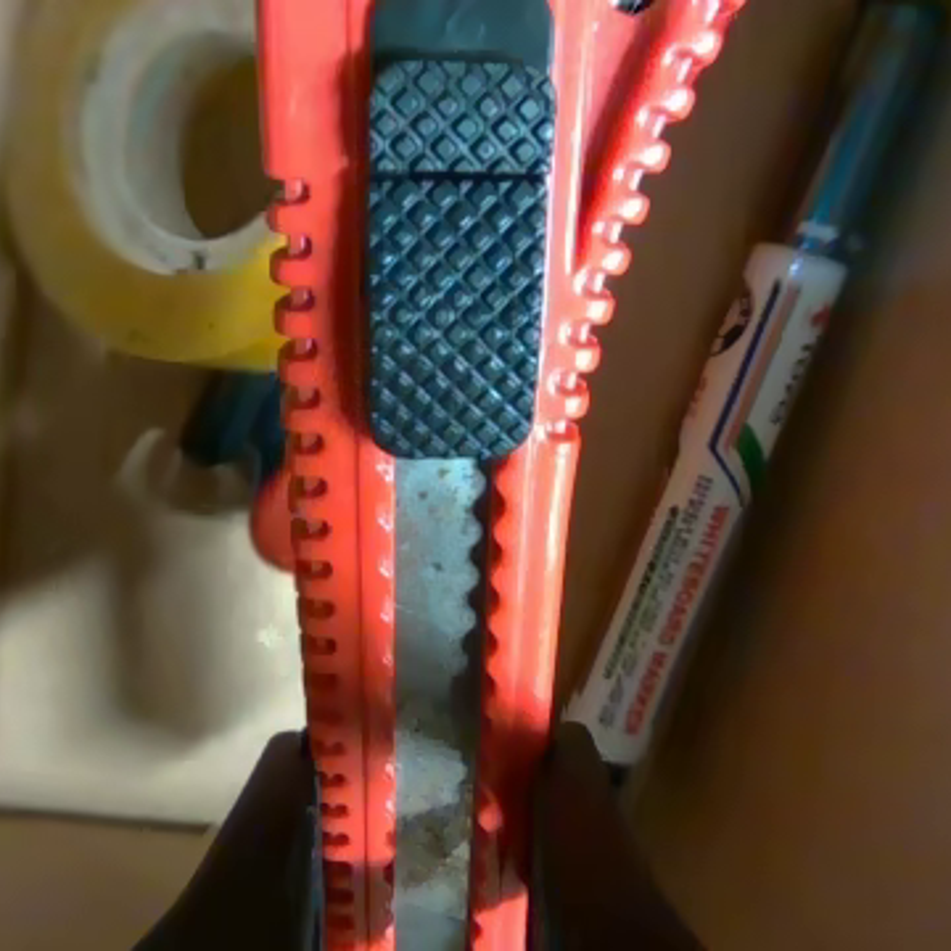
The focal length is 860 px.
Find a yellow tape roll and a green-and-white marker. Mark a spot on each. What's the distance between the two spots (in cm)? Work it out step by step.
Yellow tape roll: pixel (165, 289), depth ≈ 10.6 cm
Green-and-white marker: pixel (793, 276), depth ≈ 13.6 cm
Difference across the image ≈ 9.2 cm
Depth difference = 13.6 − 10.6 = 3.0 cm
Straight-line distance = √(difference across the image² + depth difference²) = √(9.2² + 3.0²) = 9.7 cm
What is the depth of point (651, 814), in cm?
17.3
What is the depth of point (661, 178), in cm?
13.7
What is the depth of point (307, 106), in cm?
6.1
